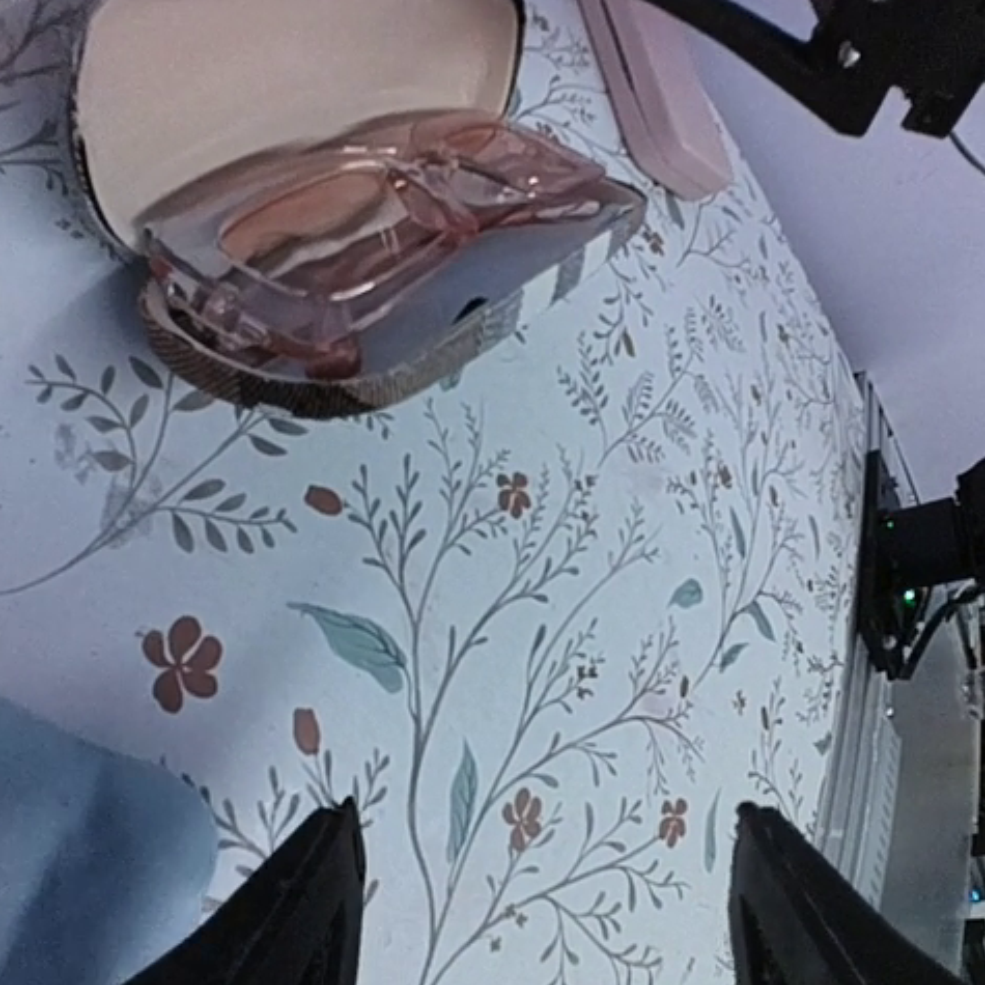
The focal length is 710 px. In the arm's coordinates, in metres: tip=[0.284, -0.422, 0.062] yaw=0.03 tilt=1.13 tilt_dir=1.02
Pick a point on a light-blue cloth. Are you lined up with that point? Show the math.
Light-blue cloth: pixel (48, 859)
Going straight down, the gripper lands at: (329, 816)
Error right in the picture ≈ -0.056 m
Error up in the picture ≈ -0.012 m
Picture right, in the arm's axes = (cos(yaw), sin(yaw)) = (cos(0.03), sin(0.03)) = (1.000, 0.030)
Picture up, in the arm's axes = (-sin(yaw), cos(yaw)) = (-0.030, 1.000)
Move = error right × picture right + error up × picture up = -0.056 × (1.000, 0.030) + (-0.012) × (-0.030, 1.000) = (-0.056, -0.014) m
Goal = tip + move = (0.284, -0.422) + (-0.056, -0.014) = (0.228, -0.436) m
Distance to move = √((-0.056)² + (-0.014)²) = 0.058 m
Lined up (within 0.02 m)? 0.058 ≥ 0.02, so no
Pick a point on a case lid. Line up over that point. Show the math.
Case lid: pixel (191, 86)
Going straight down, the gripper lands at: (329, 816)
Error right in the picture ≈ -0.073 m
Error up in the picture ≈ 0.126 m
Picture right, in the arm's axes = (cos(yaw), sin(yaw)) = (cos(0.03), sin(0.03)) = (1.000, 0.030)
Picture up, in the arm's axes = (-sin(yaw), cos(yaw)) = (-0.030, 1.000)
Move = error right × picture right + error up × picture up = -0.073 × (1.000, 0.030) + 0.126 × (-0.030, 1.000) = (-0.077, 0.124) m
Goal = tip + move = (0.284, -0.422) + (-0.077, 0.124) = (0.207, -0.298) m
Distance to move = √((-0.077)² + 0.124²) = 0.146 m
Lined up before moving (within 0.02 m)? 0.146 ≥ 0.02, so no
